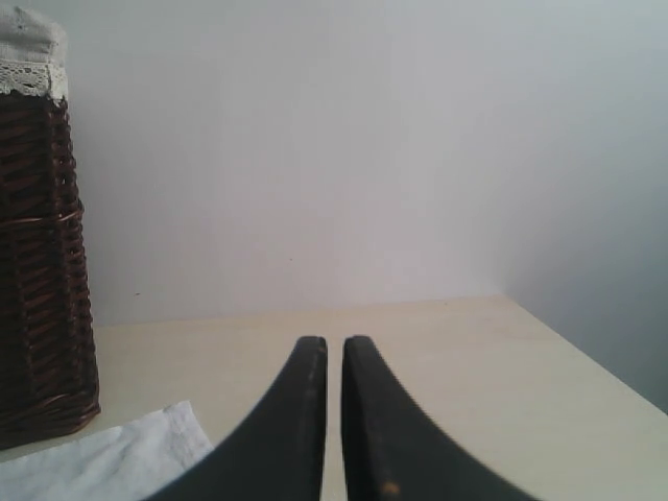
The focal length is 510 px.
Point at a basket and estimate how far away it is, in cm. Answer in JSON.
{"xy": [37, 262], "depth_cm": 45.5}
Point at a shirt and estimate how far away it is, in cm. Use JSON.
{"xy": [105, 459], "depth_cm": 46.8}
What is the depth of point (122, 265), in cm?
71.2
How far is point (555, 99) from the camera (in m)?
0.737
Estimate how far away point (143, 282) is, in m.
0.726
